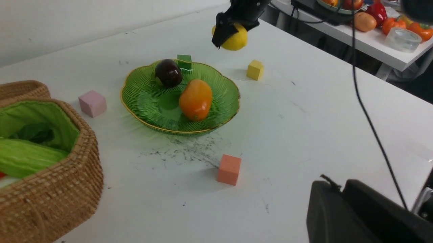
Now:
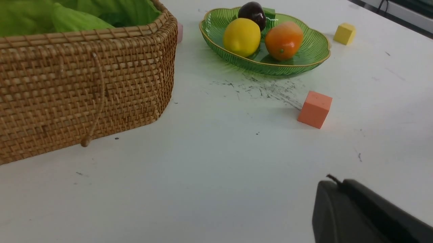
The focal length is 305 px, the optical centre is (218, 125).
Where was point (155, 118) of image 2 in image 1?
[92, 213]
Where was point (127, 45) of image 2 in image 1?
[54, 181]
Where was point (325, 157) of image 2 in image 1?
[239, 213]
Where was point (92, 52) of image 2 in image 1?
[25, 198]
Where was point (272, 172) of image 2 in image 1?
[197, 240]
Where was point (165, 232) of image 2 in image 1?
out of view
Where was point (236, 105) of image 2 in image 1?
[164, 175]
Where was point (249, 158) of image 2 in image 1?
[178, 230]
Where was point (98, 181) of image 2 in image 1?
out of view
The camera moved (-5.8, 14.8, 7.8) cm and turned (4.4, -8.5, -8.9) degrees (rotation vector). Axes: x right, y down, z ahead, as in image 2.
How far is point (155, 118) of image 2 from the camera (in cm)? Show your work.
Same point in image 1: (92, 213)
Lens distortion: small
With the camera's turn undone = (92, 213) rotated by (-4.4, 8.5, 8.9) degrees = (127, 217)
Shift in y = 217 - 118 = 99 px
Pixels from centre = 217 - 125 = 92 px
Depth = (focal length * move down - pixels from centre * move ahead) / shift = (305 * 14.8 - 92 * 7.8) / 99 = (4514 - 717.6) / 99 = 3796.4 / 99 = 38.3 cm
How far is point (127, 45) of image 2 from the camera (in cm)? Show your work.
Same point in image 1: (54, 181)
Lens distortion: small
With the camera's turn undone = (54, 181) rotated by (-4.4, 8.5, 8.9) degrees = (99, 179)
Shift in y = 179 - 45 = 134 px
Pixels from centre = 179 - 125 = 54 px
Depth = (focal length * move down - pixels from centre * move ahead) / shift = (305 * 14.8 - 54 * 7.8) / 134 = (4514 - 421.2) / 134 = 4092.8 / 134 = 30.5 cm
